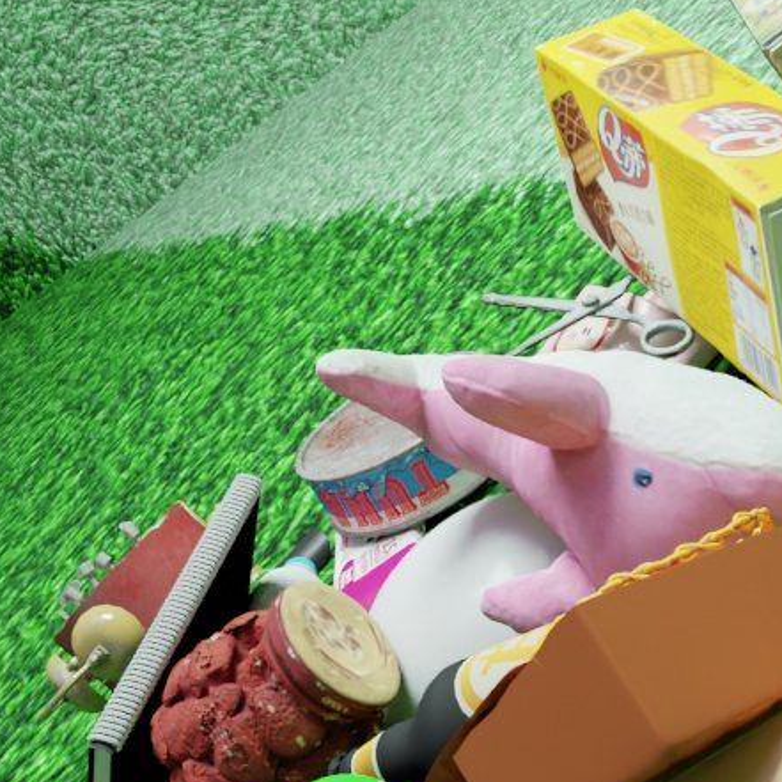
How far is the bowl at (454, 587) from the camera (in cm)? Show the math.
Endpoints: (515, 494), (389, 721)
Physical size ≈ 12.7 cm
Apparent size = √((515 − 389)² + (721 − 494)²) = 260 px
Focal length ≈ 1630 px
Depth = focal length × physical size ÷ apparent size = 1630 × 12.7 ÷ 260 = 79.6 cm
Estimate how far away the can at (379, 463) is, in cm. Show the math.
Endpoints: (311, 433), (441, 514)
Physical size ≈ 9.1 cm
Apparent size = √((441 − 311)² + (514 − 433)²) = 153 px
Depth = focal length × physical size ÷ apparent size = 1630 × 9.1 ÷ 153 = 96.9 cm
